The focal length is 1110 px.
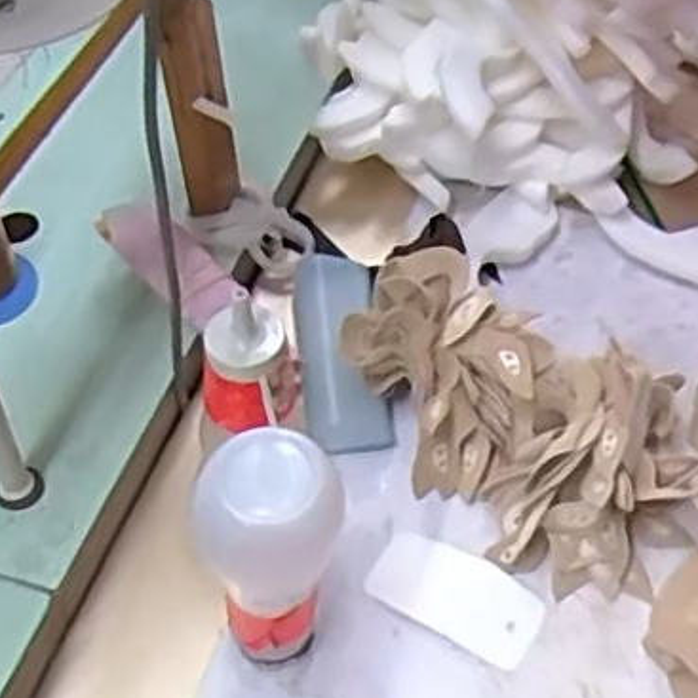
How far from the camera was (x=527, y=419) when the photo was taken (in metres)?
0.68

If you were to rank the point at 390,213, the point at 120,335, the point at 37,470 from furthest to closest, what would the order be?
the point at 390,213 > the point at 120,335 > the point at 37,470

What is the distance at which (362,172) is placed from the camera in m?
0.86

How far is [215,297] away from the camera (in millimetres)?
737

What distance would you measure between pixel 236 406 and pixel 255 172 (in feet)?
1.40

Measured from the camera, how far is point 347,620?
0.64 meters

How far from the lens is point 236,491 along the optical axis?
49.7 centimetres

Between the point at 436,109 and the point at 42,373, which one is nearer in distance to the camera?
the point at 42,373

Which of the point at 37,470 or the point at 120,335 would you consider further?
the point at 120,335

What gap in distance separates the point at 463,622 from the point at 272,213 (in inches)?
12.69

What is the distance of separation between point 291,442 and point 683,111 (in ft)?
1.84

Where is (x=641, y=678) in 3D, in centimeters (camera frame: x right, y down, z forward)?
(16.3, 18.3, 61.9)

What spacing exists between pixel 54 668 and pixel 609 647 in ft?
1.03

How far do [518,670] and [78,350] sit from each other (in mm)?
348

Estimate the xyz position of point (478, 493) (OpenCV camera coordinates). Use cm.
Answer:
(8.0, 8.9, 68.6)

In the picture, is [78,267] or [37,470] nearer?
[37,470]

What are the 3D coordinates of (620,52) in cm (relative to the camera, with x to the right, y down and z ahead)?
(19.7, -21.5, 79.2)

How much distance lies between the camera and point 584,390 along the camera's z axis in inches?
26.26

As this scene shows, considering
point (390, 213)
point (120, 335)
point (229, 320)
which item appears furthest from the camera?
point (390, 213)

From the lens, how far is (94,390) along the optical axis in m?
0.72

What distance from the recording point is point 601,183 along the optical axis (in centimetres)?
80.1

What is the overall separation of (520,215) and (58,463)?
0.38 meters

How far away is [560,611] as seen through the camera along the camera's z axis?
643mm
